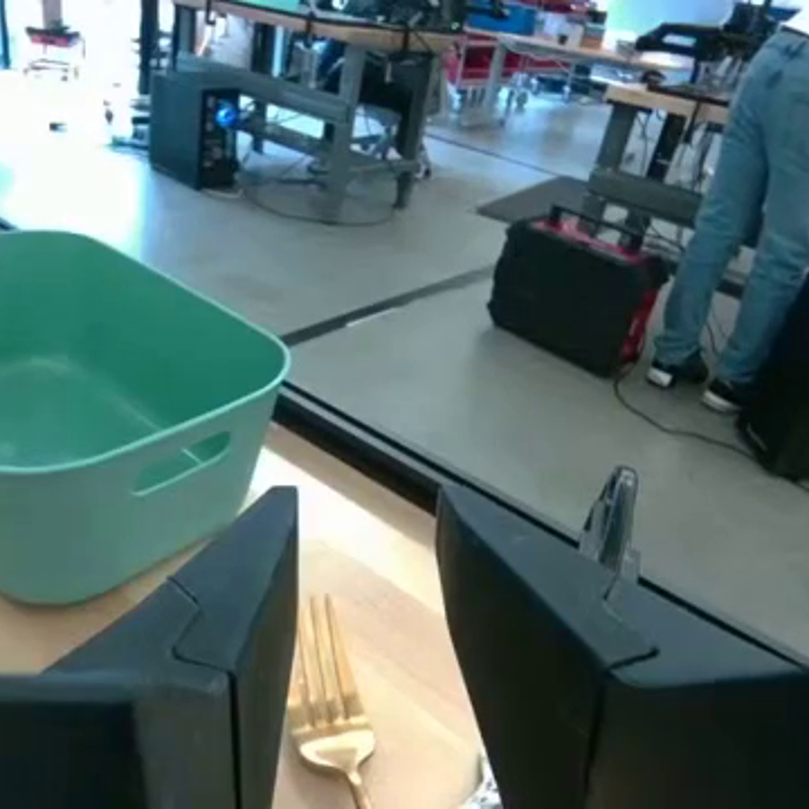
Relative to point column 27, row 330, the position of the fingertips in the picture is lower.
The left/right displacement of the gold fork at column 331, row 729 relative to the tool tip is 5 mm left.
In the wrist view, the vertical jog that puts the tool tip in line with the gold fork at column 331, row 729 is 136 mm down.
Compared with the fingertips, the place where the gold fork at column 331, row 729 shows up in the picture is lower.
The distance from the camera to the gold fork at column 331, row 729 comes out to 247 mm.
